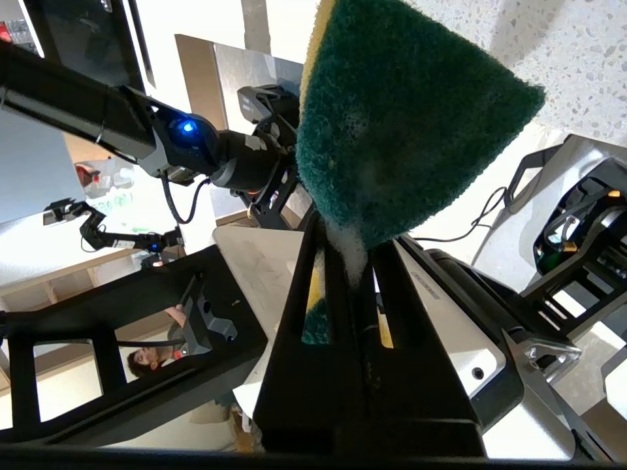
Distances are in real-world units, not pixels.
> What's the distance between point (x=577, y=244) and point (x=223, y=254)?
911 millimetres.
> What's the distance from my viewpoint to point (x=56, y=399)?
3389 millimetres.
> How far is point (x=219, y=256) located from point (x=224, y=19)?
485 millimetres.
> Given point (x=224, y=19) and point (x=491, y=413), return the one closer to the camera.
Point (x=491, y=413).
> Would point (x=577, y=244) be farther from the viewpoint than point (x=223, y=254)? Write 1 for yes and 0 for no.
1
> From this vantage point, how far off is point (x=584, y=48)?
218 millimetres.
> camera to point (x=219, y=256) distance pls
299 millimetres.
